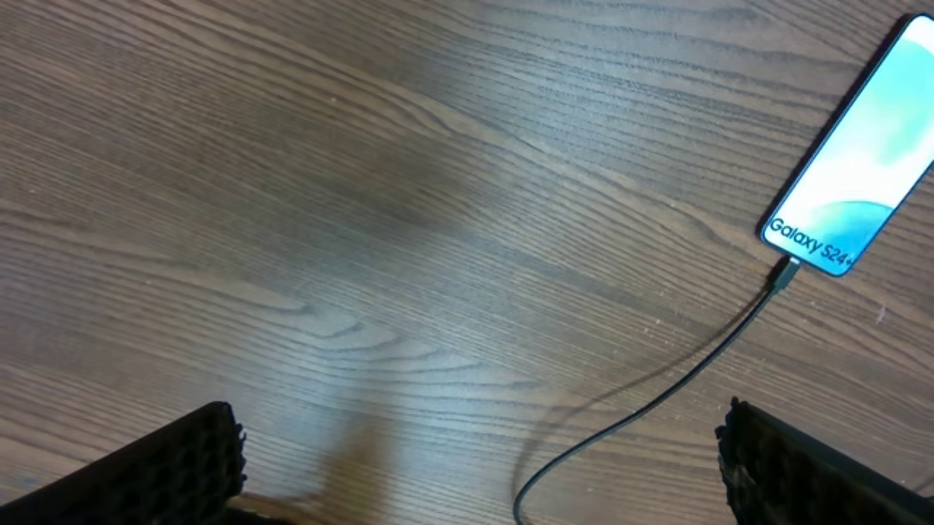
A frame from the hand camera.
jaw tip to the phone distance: 35.3 centimeters
